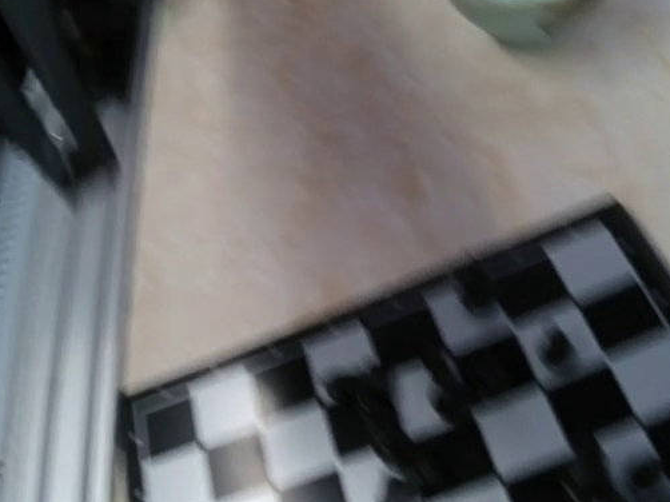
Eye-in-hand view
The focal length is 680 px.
Which is nearest the camera out of the spot at pixel column 123, row 398 and the spot at pixel column 230, row 202?

the spot at pixel column 123, row 398

the depth at the spot at pixel column 633, row 108 in inches?

14.9 inches

What's the z-distance of the spot at pixel column 55, row 154 from the camera in inches?

7.0 inches

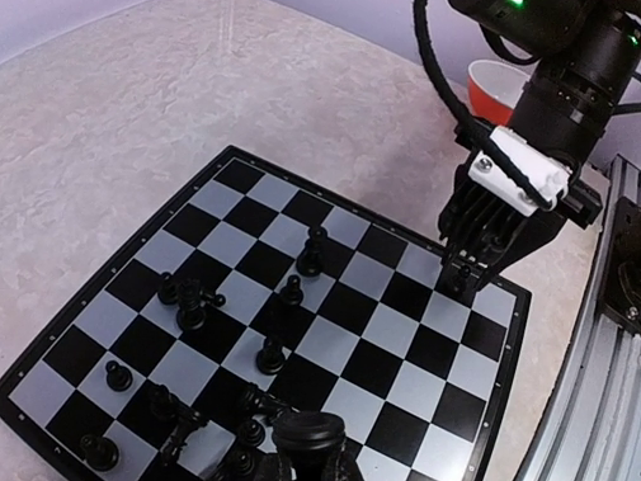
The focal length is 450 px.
Which is nearest the camera out of the spot at pixel column 174, row 293 and the spot at pixel column 354, row 160?

the spot at pixel column 174, row 293

the depth at the spot at pixel column 212, row 196 in inches?

13.3 inches

What's the z-distance of the spot at pixel column 503, row 427 from the camera in inches?

10.8 inches

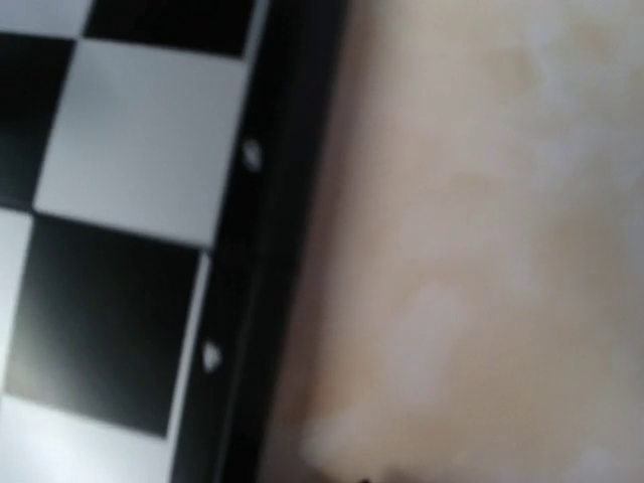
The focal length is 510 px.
the depth at the spot at pixel column 451, row 72 in inches?

3.8 inches

What's the z-distance of the spot at pixel column 411, row 99 from the camera in inches?

3.8 inches

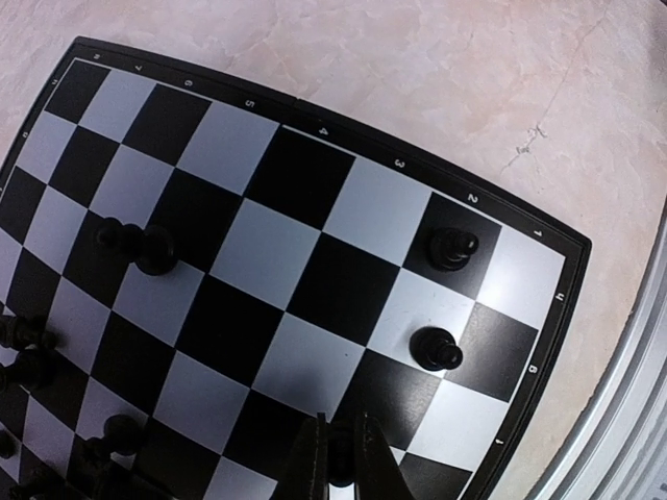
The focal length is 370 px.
the depth at the spot at pixel column 409, row 207 in inches?

5.3 inches

What's the z-distance of the spot at pixel column 266, row 20 from the camera in inches?

6.4 inches

